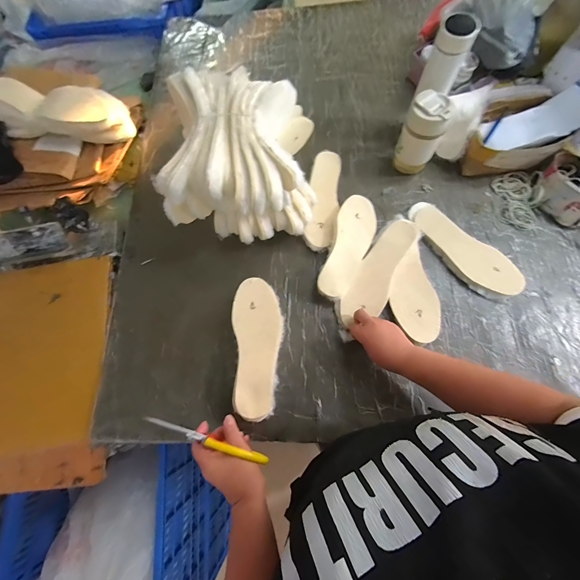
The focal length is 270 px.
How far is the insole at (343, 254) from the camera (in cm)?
59.6
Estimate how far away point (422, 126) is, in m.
0.57
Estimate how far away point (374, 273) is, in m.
0.56
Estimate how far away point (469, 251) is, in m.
0.58
